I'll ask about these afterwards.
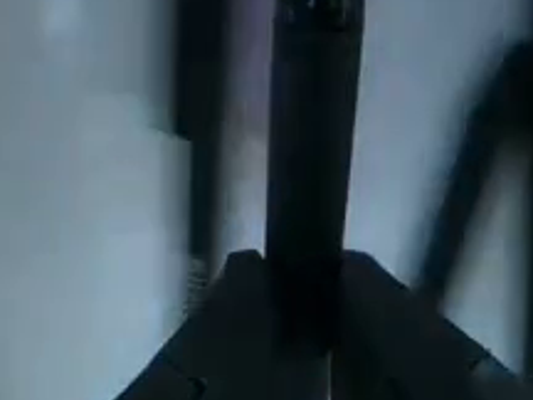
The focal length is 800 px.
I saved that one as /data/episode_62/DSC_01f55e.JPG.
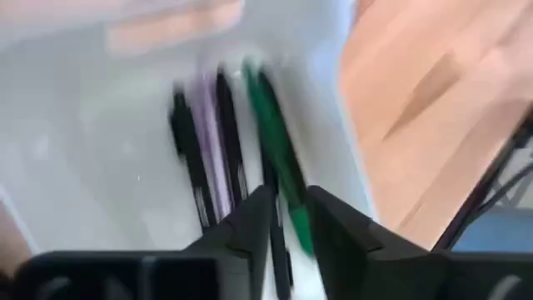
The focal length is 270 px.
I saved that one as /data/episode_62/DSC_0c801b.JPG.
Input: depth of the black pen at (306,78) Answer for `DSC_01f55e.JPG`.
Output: 9.3 cm
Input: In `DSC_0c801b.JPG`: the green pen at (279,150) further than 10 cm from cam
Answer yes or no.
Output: Yes
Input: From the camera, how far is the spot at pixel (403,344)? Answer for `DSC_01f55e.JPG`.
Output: 7.7 cm
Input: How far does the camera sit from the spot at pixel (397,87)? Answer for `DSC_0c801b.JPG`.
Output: 22.8 cm
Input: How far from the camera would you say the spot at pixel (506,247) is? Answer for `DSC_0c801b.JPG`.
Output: 30.3 cm
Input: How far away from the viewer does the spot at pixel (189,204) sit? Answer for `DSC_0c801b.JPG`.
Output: 16.9 cm
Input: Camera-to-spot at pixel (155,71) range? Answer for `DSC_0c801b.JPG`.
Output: 15.7 cm
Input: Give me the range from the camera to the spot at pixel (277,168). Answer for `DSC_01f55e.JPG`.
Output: 10.1 cm
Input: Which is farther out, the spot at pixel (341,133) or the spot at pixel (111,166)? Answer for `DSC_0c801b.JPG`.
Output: The spot at pixel (341,133)
